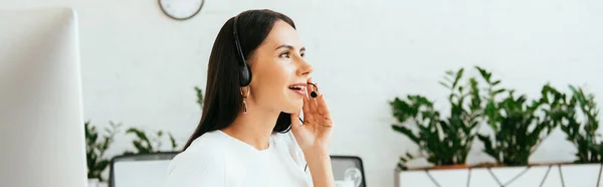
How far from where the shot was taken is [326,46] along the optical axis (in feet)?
13.1

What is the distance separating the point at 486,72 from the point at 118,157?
1.78 meters

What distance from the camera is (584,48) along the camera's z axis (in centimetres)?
403

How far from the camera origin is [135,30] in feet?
13.0

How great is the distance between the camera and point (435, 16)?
4.01 m

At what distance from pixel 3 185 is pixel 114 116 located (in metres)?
3.55

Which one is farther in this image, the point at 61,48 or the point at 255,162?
the point at 255,162

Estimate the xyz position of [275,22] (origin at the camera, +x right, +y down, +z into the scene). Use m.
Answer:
(-0.04, -0.12, 1.42)

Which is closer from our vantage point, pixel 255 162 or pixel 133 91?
pixel 255 162

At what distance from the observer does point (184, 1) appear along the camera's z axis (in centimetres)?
398

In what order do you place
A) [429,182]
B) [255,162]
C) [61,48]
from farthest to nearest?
[429,182]
[255,162]
[61,48]

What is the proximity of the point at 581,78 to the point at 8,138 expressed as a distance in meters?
3.83

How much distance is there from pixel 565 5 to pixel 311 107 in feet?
9.16

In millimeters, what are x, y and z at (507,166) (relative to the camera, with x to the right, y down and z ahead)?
(854, 303, 3607)

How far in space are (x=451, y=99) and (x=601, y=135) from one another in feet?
2.18

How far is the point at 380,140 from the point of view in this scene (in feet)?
13.1

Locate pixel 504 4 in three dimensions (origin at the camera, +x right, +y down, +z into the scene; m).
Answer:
(0.94, -0.41, 4.04)

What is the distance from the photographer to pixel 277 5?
400cm

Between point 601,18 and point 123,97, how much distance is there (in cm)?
224

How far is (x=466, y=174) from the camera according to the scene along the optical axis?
356 centimetres

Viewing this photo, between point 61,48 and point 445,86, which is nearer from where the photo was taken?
point 61,48

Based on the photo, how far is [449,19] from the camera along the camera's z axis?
4.02 meters

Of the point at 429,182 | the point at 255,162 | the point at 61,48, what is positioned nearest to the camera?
the point at 61,48
